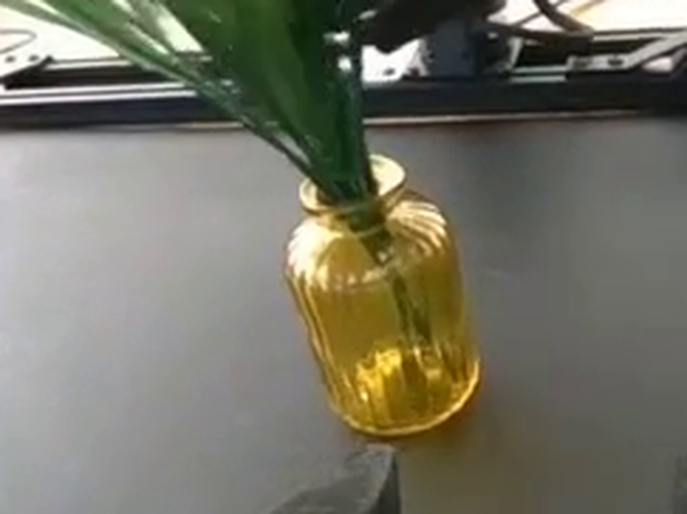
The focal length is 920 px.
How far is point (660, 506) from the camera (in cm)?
30.7
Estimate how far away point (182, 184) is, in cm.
53.2
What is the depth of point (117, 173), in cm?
55.7
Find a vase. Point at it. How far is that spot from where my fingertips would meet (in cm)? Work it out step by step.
Where the fingertips would meet: pixel (548, 495), depth: about 11.0 cm
Vase: pixel (374, 252), depth: about 30.4 cm
Ahead = object depth - fingertip depth = 30.4 - 11.0 = 19.4 cm
Right of the fingertips: about -4.0 cm
Down from the fingertips: about -4.6 cm
Total distance = sqrt(ahead^2 + right^2 + down^2) = sqrt(19.4^2 + (-4.0)^2 + (-4.6)^2) = 20.3 cm
